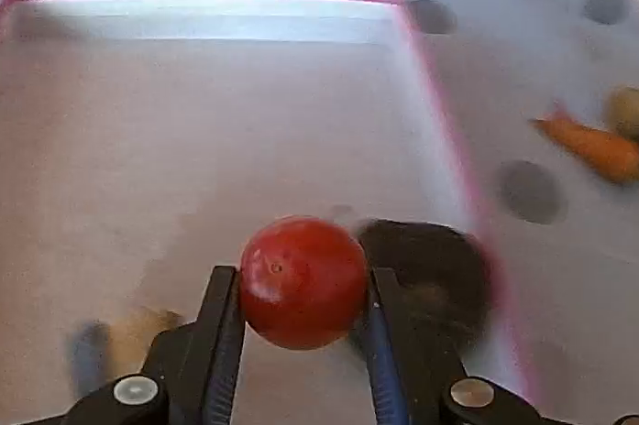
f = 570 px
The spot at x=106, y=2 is 0.021 m above the table.
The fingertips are 0.050 m off the table.
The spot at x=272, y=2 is 0.021 m above the table.
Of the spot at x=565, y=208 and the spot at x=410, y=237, the spot at x=565, y=208 is lower.
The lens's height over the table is 0.171 m.
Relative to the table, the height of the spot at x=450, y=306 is 0.031 m.
